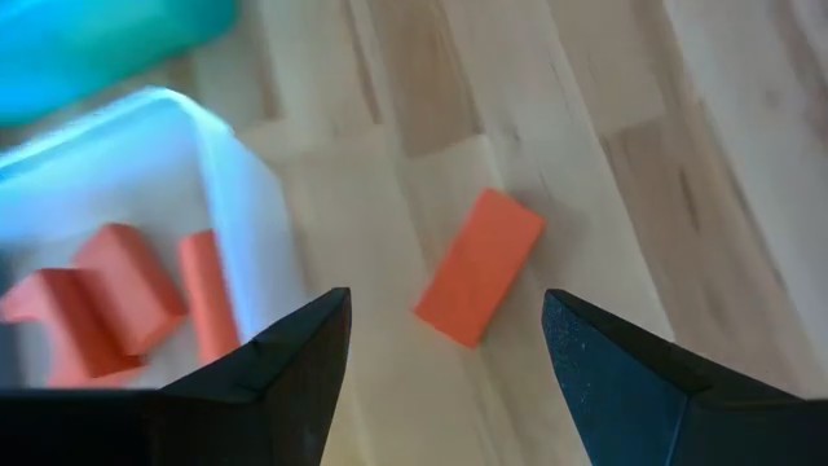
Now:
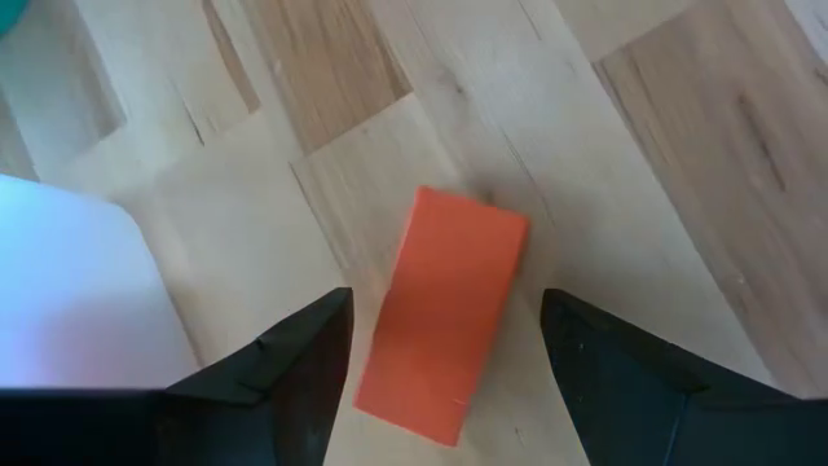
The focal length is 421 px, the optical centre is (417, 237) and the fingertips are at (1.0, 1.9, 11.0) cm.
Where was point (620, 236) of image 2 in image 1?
[599, 243]
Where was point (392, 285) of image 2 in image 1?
[450, 251]
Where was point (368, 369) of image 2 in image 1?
[427, 293]
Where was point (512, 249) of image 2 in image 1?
[531, 239]
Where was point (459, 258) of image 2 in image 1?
[500, 236]
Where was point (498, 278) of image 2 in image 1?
[517, 257]
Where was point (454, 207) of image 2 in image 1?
[502, 205]
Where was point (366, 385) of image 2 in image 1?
[426, 303]
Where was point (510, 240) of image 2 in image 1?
[531, 232]
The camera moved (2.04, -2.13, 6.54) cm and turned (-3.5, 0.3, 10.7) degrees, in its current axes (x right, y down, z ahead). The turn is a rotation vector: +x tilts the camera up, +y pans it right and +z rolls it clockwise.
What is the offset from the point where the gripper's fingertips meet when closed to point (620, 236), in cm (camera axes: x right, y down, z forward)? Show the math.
In image 1: (599, 243)
Lens distortion: small
Corrected for the turn = (599, 243) rotated by (3.5, -0.3, -10.7) degrees = (593, 184)
Shift in y = 184 − 236 = -52 px
Pixels from centre = 184 − 237 = -53 px
Depth = (focal length × move down − pixels from centre × move ahead) ÷ shift = (421 × (-2.13) − (-53) × 6.54) ÷ (-52) = (-896.73 − (-346.62)) ÷ (-52) = -550.11 ÷ (-52) = 10.6 cm
Right of the camera = (x − centre x) × depth ÷ focal length = (620 − 417) × 10.6 ÷ 421 = 5.1 cm
Down from the camera = (y − centre y) × depth ÷ focal length = (236 − 237) × 10.6 ÷ 421 = 0.0 cm
Offset = (right, down, depth) − fingertips = (5.1, 0.0, 10.6) − (1.0, 1.9, 11.0) = (4.1, -1.9, -0.4) cm
Would closing now pinch that exact spot? no
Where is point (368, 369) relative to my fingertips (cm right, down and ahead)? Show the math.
In image 1: (427, 293)
Lens distortion: small
Corrected for the turn = (427, 293) rotated by (3.5, -0.3, -10.7) degrees = (433, 265)
Shift in y = 265 − 369 = -104 px
Pixels from centre = 265 − 237 = 28 px
Depth = (focal length × move down − pixels from centre × move ahead) ÷ shift = (421 × (-2.13) − 28 × 6.54) ÷ (-104) = (-896.73 − 183.12) ÷ (-104) = -1079.85 ÷ (-104) = 10.4 cm
Right of the camera = (x − centre x) × depth ÷ focal length = (368 − 417) × 10.4 ÷ 421 = -1.2 cm
Down from the camera = (y − centre y) × depth ÷ focal length = (369 − 237) × 10.4 ÷ 421 = 3.3 cm
Offset = (right, down, depth) − fingertips = (-1.2, 3.3, 10.4) − (1.0, 1.9, 11.0) = (-2.2, 1.4, -0.6) cm
Would closing now pinch that exact spot? maybe
